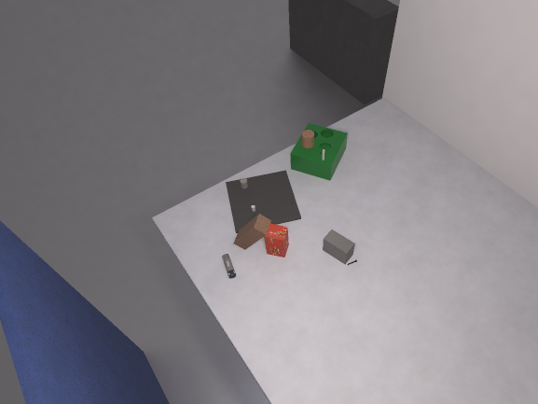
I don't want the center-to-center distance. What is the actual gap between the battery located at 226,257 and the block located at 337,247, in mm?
252

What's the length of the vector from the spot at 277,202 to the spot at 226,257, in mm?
242

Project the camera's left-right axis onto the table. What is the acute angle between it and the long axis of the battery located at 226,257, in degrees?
71

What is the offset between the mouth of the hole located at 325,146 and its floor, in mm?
10

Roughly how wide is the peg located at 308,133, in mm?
39

